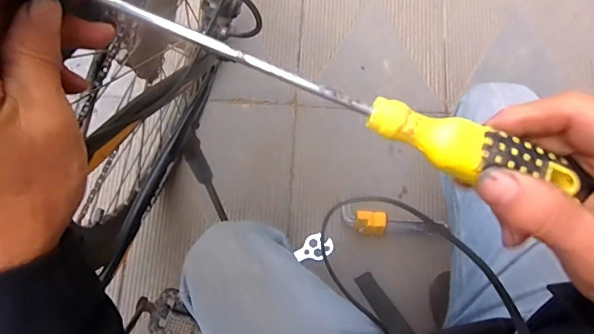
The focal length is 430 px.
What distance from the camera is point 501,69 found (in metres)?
0.866

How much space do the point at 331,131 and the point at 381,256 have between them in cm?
24.9

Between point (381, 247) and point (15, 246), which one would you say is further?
point (381, 247)

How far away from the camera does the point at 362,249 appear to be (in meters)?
0.759

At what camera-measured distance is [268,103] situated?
2.782 ft

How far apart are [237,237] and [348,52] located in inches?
18.80

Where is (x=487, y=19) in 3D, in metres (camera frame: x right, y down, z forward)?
(0.392, -0.305, 0.885)

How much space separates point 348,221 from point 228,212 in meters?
0.217

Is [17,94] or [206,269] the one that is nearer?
[17,94]

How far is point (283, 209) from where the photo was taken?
0.793m

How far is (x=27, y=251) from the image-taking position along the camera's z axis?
169 mm

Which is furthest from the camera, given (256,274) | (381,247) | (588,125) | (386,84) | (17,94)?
(386,84)

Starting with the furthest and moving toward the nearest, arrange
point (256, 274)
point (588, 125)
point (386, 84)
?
point (386, 84) → point (256, 274) → point (588, 125)

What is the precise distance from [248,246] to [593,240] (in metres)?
0.432

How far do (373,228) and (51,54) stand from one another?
25.12 inches

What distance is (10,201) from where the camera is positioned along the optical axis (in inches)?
6.17

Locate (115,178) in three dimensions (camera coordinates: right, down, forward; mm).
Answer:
(-257, 17, 610)

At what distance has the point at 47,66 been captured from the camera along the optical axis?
0.172m

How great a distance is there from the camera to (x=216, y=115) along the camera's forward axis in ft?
2.732

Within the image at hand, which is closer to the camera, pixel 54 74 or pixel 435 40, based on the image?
pixel 54 74

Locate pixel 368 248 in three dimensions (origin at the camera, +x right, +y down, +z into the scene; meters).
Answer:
(0.127, 0.143, 0.756)

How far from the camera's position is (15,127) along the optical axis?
6.03 inches
